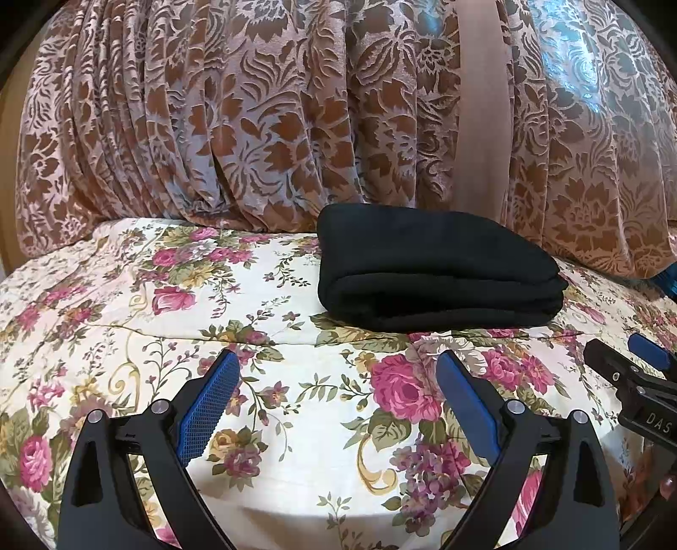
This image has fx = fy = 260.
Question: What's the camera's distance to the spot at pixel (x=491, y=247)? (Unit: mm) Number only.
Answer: 237

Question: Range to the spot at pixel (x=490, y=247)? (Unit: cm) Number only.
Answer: 23.7

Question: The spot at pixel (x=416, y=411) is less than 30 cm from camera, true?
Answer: yes

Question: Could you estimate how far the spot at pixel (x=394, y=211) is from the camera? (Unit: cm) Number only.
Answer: 30.9

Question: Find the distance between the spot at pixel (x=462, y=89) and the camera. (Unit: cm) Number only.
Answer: 29.6

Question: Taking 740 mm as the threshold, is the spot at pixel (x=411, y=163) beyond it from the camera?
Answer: no

